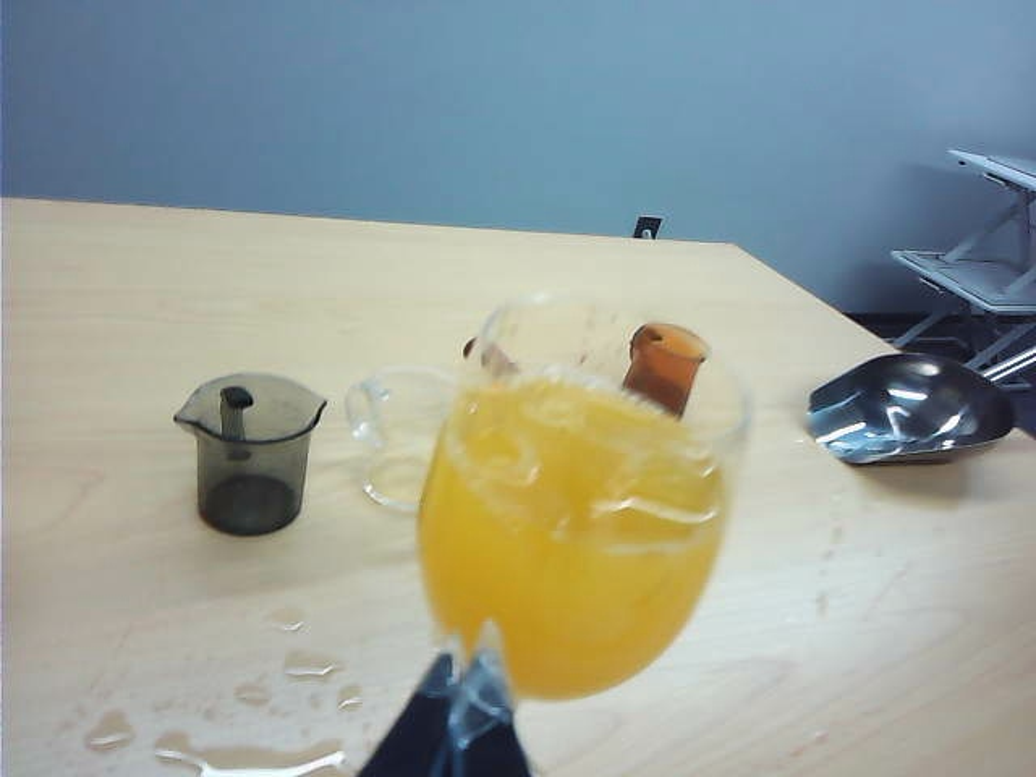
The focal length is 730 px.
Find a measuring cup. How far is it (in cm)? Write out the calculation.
Pixel: (250, 420)
Edge pixels: (221, 529), (258, 375)
Apparent size = sqrt((258 - 221)**2 + (529 - 375)**2) = 158 px
Physical size ~ 7.9 cm
Distance from the camera = focal length * physical size / apparent size = 730 * 7.9 / 158 = 36.5 cm
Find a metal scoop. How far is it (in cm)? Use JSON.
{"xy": [912, 408], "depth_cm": 63.4}
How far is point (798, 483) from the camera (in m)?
0.528
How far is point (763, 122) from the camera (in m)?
2.335
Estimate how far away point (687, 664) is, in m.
0.359
